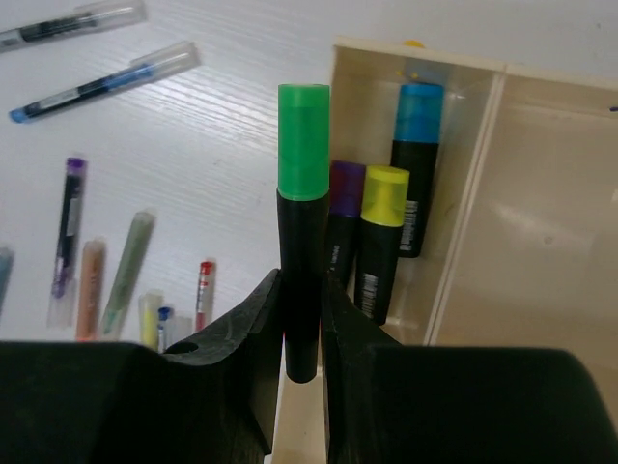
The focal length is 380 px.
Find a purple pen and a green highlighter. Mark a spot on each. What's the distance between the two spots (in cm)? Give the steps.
Purple pen: at (63, 287), depth: about 29.9 cm
Green highlighter: at (303, 103), depth: about 10.5 cm
Offset across the image: about 21.5 cm
Depth offset = 29.9 - 10.5 = 19.4 cm
Total distance = sqrt(offset across the image^2 + depth offset^2) = sqrt(21.5^2 + 19.4^2) = 29.0 cm
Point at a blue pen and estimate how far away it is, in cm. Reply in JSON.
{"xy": [175, 60], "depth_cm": 24.6}
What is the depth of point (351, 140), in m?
0.24
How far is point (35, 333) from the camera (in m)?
0.32
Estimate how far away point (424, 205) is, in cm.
23.5
